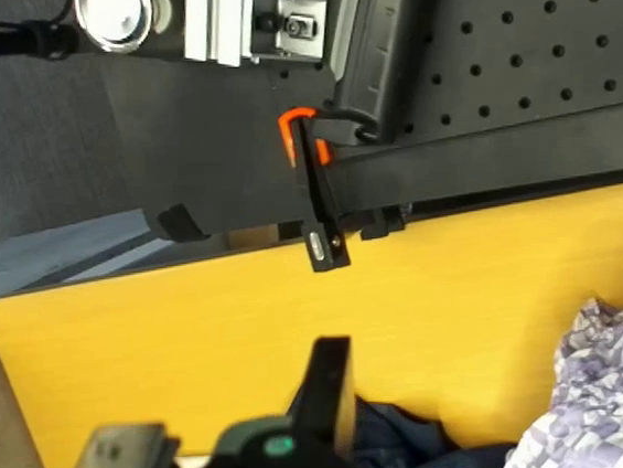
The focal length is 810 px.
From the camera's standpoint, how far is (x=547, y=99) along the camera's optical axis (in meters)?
0.474

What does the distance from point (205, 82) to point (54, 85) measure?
47.50 inches

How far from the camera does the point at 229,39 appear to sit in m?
0.528

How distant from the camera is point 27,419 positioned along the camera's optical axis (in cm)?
90.3

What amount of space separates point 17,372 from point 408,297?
1.490ft

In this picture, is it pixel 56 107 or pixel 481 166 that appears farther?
pixel 56 107

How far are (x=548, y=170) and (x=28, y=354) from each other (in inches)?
23.59

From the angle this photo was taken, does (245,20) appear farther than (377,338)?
No

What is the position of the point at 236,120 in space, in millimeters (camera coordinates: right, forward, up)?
(-52, 601, 81)

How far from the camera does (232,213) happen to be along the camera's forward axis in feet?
2.057

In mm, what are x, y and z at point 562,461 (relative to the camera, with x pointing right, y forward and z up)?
(152, 471, -139)

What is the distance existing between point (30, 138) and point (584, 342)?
148.3cm

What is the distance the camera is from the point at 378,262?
664 millimetres

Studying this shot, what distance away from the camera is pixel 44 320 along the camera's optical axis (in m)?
0.850

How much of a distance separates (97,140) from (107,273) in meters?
0.957

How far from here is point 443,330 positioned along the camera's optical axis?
2.145 ft

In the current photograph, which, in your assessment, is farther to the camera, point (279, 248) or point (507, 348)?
point (279, 248)

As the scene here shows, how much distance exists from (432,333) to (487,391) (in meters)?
0.066

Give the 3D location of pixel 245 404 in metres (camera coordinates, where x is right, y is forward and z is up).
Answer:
(-0.060, 0.766, -0.160)

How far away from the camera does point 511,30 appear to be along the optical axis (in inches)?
18.67

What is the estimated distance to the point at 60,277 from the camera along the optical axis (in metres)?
0.952

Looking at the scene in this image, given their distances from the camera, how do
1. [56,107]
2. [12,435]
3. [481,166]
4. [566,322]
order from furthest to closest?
[56,107] > [12,435] > [566,322] > [481,166]

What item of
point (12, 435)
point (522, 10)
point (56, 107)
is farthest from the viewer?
point (56, 107)
